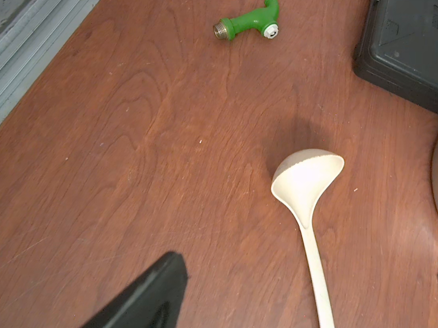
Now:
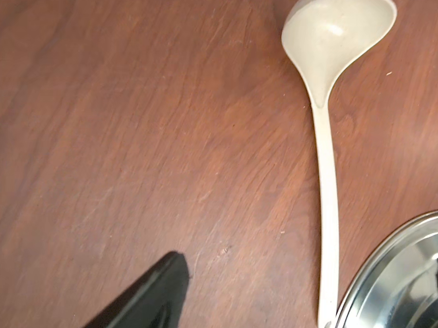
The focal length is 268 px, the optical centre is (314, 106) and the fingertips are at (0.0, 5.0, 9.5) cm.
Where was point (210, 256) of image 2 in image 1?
out of view
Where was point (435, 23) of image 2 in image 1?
[384, 144]
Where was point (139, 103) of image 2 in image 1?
[184, 250]
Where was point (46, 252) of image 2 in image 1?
out of view
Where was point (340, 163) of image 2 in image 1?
[329, 269]
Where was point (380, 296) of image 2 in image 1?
out of view
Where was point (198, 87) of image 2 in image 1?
[221, 230]
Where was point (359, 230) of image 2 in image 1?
[355, 326]
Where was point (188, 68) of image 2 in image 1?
[214, 219]
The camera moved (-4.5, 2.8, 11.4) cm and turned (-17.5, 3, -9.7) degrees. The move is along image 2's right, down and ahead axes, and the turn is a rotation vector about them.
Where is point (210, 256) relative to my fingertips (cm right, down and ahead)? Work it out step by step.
In image 1: out of view, so can't triangulate
Depth by eye ≈ 20.1 cm
Right of the camera ≈ -7.8 cm
Down from the camera ≈ 10.6 cm
Offset = (right, down, depth) - fingertips = (-7.8, 10.6, 20.1) - (0.0, 5.0, 9.5) = (-7.8, 5.6, 10.6) cm
If I closed now, would that point be between the fingertips? no
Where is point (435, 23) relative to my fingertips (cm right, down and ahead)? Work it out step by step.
In image 1: (384, 144)
Lens distortion: small
With the camera's turn undone = (384, 144) rotated by (17.5, -3, 9.7) degrees = (369, 72)
Disparity in x = 369 - 435 = -66 px
Pixels from centre = 369 - 314 = 55 px
Depth = (focal length · move right - pixels from centre · move ahead) / disparity = (268 · (-4.5) - 55 · 11.4) / (-66) = (-1206 - 627) / (-66) = -1833 / (-66) = 27.8 cm
Right of the camera ≈ 12.6 cm
Down from the camera ≈ -8.1 cm
Offset = (right, down, depth) - fingertips = (12.6, -8.1, 27.8) - (0.0, 5.0, 9.5) = (12.6, -13.1, 18.3) cm
If I closed now, would that point be between the fingertips? no
